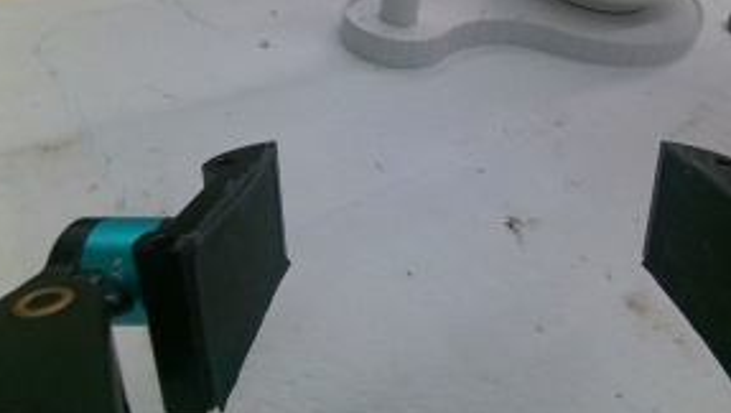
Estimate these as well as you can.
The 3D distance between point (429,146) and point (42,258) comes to 143 mm.
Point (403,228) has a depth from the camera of 199 mm.
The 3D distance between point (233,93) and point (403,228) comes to 104 mm.
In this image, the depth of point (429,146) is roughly 233 mm.
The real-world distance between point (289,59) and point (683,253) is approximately 215 mm.
